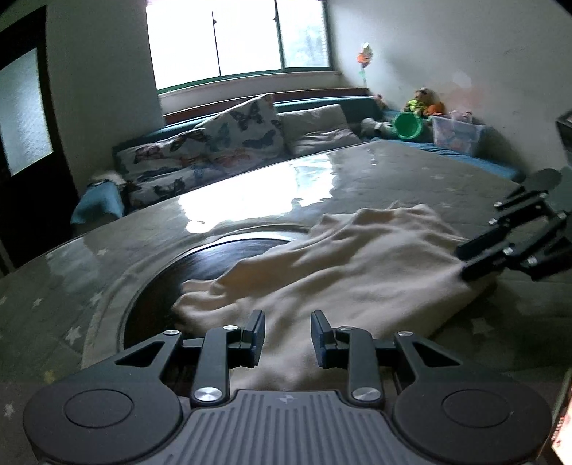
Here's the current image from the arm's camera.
Question: Estimate the distance between the camera and the cream garment located at (344, 279). I need it in millimeters. Just the number.
Answer: 230

Question: Estimate the distance between the camera and the dark round inset located at (169, 282). I need it in millimeters. Just the number.
Answer: 280

Question: Estimate the distance between the camera and the star-patterned table located at (60, 286). I need it in millimeters. Just the number.
Answer: 287

Question: Estimate the distance between the camera and the point at (182, 112). I need it in millimeters. Just the number.
Answer: 1953

Question: Estimate the distance between the camera and the point at (390, 58). I need it in millimeters. Just the number.
Answer: 2088

Question: Estimate the distance between the camera and the point at (270, 348). I need it in millimeters. Just the number.
Answer: 172

Question: the depth at the point at (350, 144) in millimeters? Just the number.
Answer: 1913

Question: i need the depth for the point at (489, 196)
I need it in millimeters. Just the number.
Answer: 377

